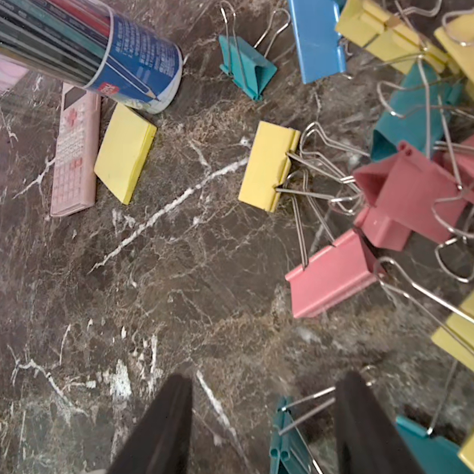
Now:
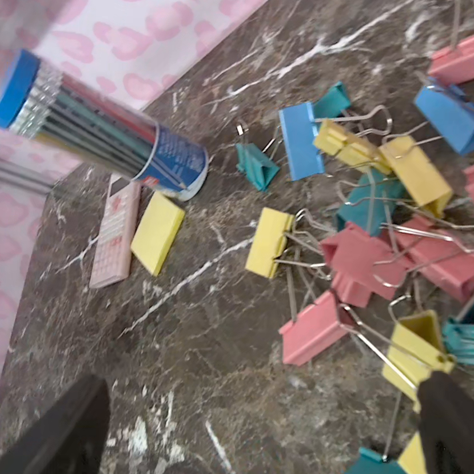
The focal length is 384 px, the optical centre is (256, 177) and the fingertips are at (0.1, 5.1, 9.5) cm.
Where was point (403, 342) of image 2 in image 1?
out of view
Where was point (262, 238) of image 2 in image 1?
[259, 160]
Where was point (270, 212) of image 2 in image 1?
[268, 128]
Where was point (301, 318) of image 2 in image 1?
[314, 262]
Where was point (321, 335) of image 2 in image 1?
[345, 286]
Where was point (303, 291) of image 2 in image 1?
[315, 227]
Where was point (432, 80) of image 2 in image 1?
out of view
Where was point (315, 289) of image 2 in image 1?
[330, 224]
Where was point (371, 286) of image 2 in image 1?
[415, 226]
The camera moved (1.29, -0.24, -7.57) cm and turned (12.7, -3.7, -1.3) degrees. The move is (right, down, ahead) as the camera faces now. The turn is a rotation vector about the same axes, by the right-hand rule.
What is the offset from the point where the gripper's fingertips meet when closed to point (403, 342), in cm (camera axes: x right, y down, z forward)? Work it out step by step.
Same point in image 1: out of view, so can't triangulate
Depth by eye ≈ 19.5 cm
Right of the camera ≈ 7.5 cm
Down from the camera ≈ 7.8 cm
Offset = (right, down, depth) − fingertips = (7.5, 7.8, 19.5) − (0.1, 5.1, 9.5) = (7.4, 2.7, 10.0) cm
Between the fingers? no
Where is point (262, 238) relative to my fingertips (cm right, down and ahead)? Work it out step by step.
Same point in image 1: (259, 160)
Lens distortion: small
Corrected for the turn = (259, 160) rotated by (-12.7, 3.7, 1.3) degrees = (284, 246)
Parallax in x = 284 − 262 = 22 px
Pixels from centre = 284 − 256 = 28 px
Depth = (focal length × move right − pixels from centre × move ahead) / parallax = (384 × 1.29 − 28 × (-7.57)) / 22 = (495.36 − (-211.96)) / 22 = 707.32 / 22 = 32.2 cm
Right of the camera ≈ 0.5 cm
Down from the camera ≈ 4.7 cm
Offset = (right, down, depth) − fingertips = (0.5, 4.7, 32.2) − (0.1, 5.1, 9.5) = (0.4, -0.4, 22.7) cm
Between the fingers? no
